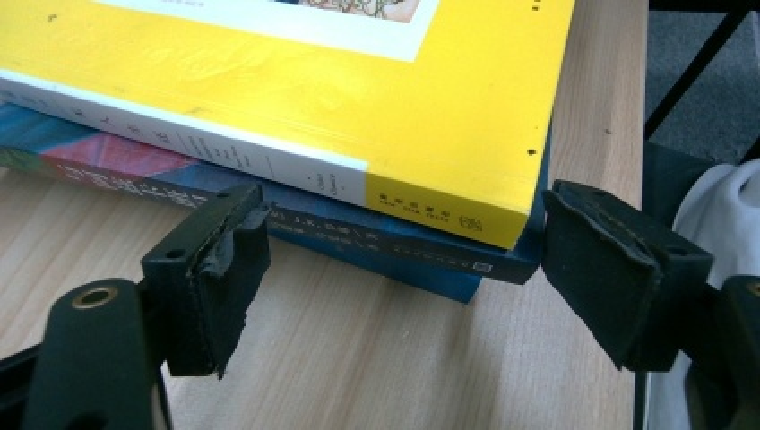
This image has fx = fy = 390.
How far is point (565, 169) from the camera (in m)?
0.165
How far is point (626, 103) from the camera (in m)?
0.184
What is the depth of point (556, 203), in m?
0.084
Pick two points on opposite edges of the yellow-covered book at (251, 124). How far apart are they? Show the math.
Real size ≈ 13.7 cm
Endpoints: (86, 124), (547, 124)
Apparent size = 547 - 86 = 461 px
